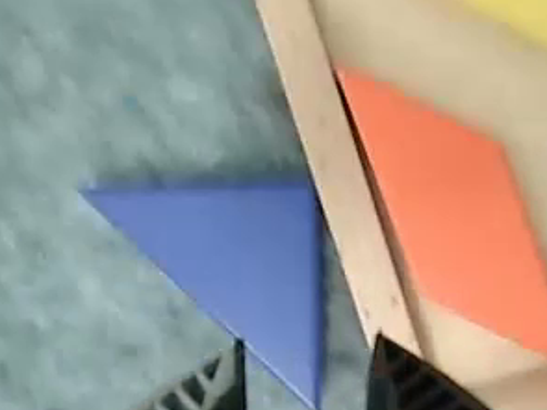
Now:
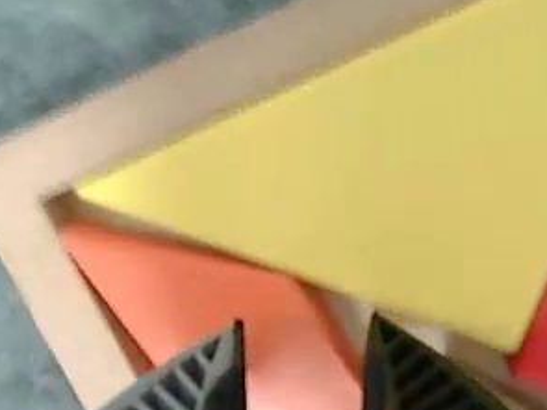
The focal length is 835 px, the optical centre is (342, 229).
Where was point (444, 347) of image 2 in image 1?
out of view
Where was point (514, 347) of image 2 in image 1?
out of view
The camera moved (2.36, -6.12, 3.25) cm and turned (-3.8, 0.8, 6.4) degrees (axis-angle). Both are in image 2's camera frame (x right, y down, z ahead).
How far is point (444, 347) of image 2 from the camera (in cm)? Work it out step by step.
Match in image 1: out of view, so can't triangulate
Depth by eye ≈ 13.1 cm
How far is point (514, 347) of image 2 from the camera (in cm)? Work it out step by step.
Match in image 1: out of view, so can't triangulate
Depth by eye ≈ 12.6 cm
